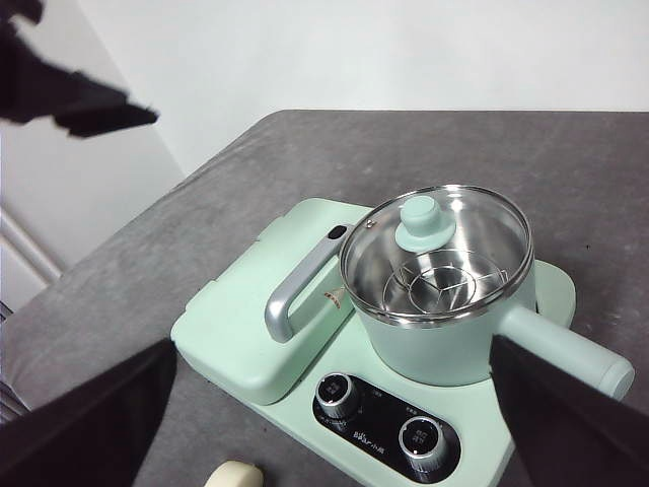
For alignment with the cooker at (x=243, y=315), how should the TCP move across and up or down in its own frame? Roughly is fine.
It's 0.09 meters left and 0.17 meters down in the gripper's frame.
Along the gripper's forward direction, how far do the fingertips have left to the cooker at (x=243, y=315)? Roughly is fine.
Approximately 0.31 meters.
